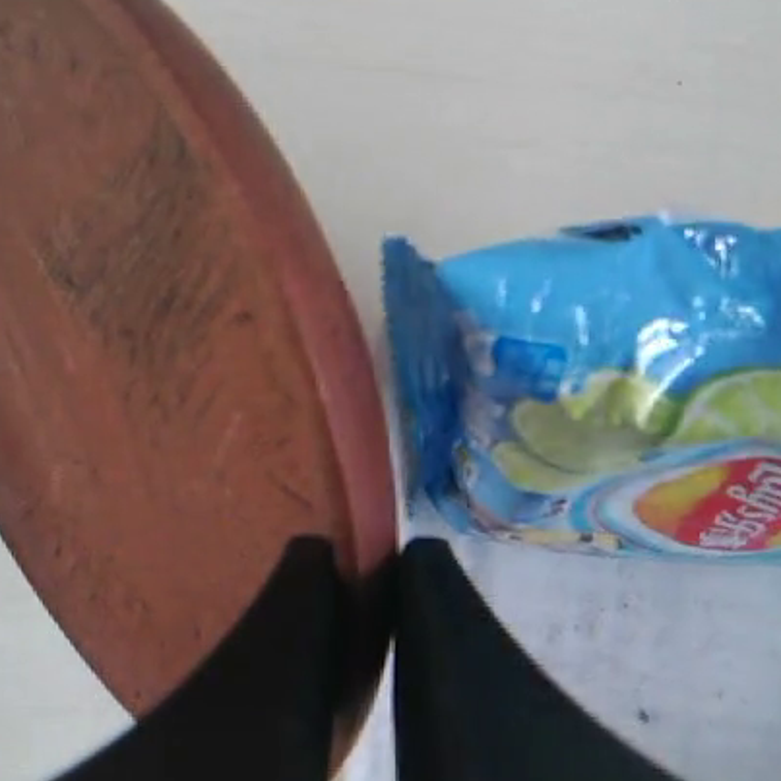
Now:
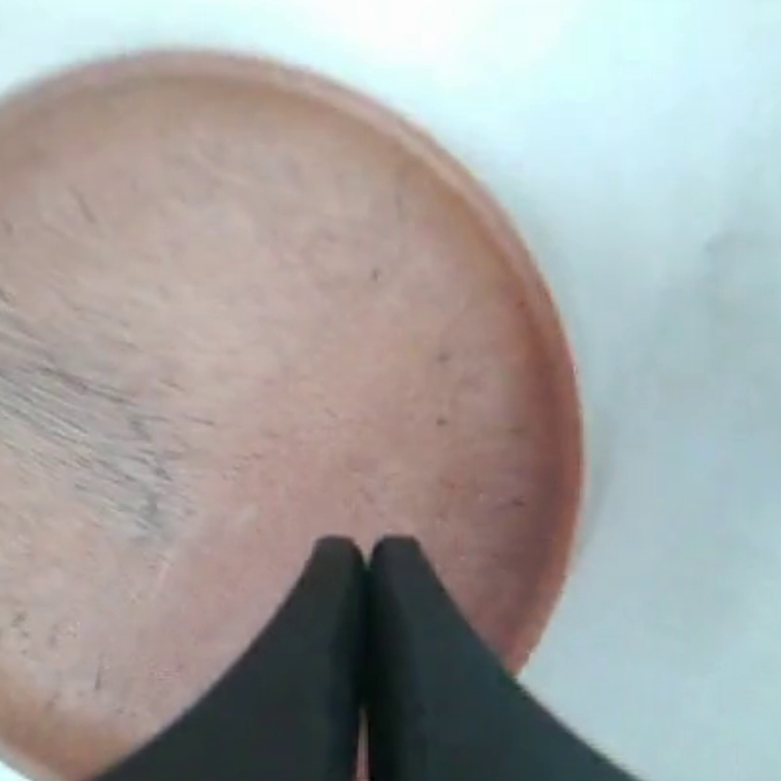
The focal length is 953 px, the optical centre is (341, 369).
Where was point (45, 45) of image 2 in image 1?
out of view
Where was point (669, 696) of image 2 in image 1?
[31, 649]
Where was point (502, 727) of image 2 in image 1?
on the gripper
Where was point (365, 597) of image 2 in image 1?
on the gripper
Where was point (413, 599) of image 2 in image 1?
on the gripper
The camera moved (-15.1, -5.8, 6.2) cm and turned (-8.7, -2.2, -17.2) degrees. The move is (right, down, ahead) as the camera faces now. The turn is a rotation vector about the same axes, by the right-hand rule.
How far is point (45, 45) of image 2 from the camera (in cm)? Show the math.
Match in image 1: out of view, so can't triangulate
Depth ≈ 19.3 cm
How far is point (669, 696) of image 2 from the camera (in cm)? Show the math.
Match in image 1: (31, 649)
Lens distortion: small
Corrected for the turn = (31, 649) rotated by (8.7, 2.2, 17.2) degrees = (33, 403)
Shift in x = 33 - 669 = -636 px
Pixels from centre = 33 - 341 = -308 px
Depth = (focal length · move right - pixels from centre · move ahead) / shift = (953 · (-15.1) - (-308) · 6.2) / (-636) = (-14390.3 - (-1909.6)) / (-636) = -12480.7 / (-636) = 19.6 cm
